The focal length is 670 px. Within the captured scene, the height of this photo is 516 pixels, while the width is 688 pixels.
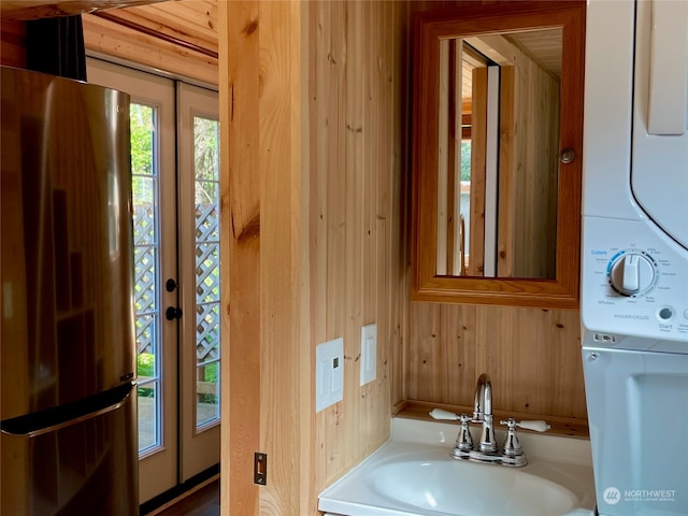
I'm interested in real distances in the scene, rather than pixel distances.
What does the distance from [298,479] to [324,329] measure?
12.1 inches

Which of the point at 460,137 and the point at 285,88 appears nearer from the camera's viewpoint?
the point at 285,88

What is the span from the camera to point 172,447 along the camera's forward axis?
3188 millimetres

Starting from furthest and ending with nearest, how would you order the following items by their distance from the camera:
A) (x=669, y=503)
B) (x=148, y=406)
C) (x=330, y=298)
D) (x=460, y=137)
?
(x=148, y=406), (x=460, y=137), (x=330, y=298), (x=669, y=503)

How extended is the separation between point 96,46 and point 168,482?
196 cm

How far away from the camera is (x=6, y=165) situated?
1743mm

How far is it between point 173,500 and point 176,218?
1333 millimetres

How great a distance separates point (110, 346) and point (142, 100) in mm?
1307

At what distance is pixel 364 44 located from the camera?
1567 millimetres

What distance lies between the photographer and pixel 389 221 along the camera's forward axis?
175cm

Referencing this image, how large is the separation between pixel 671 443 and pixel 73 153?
1661mm

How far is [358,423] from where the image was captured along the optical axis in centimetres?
162

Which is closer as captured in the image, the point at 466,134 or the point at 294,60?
the point at 294,60

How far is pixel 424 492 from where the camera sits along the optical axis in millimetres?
1633

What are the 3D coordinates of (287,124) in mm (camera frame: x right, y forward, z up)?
(-109, 1299, 259)

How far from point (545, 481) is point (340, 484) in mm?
483

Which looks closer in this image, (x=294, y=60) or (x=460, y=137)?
(x=294, y=60)

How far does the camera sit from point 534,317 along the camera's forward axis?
1774 mm

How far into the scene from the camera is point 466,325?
73.0 inches

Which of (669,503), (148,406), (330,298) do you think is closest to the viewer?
(669,503)

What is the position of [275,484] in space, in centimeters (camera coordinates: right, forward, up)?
(-14, 136, -46)

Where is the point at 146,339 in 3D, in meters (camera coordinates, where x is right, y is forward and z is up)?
(-0.90, 3.06, -0.37)

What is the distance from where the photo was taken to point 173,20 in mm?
2814
